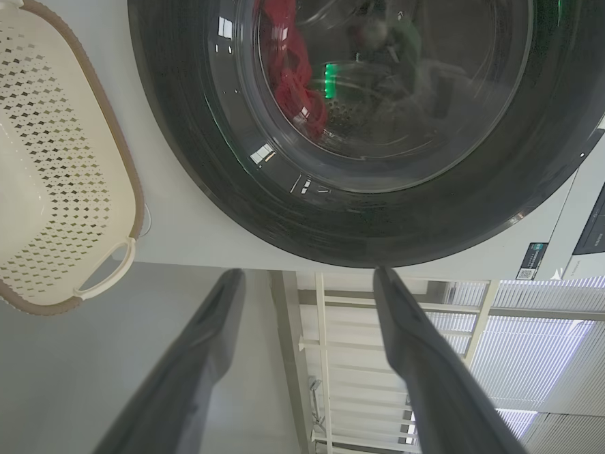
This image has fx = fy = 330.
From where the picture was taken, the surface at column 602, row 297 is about 1.5 meters away.
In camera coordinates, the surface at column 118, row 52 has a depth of 0.4 meters.
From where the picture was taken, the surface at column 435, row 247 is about 0.4 meters away.
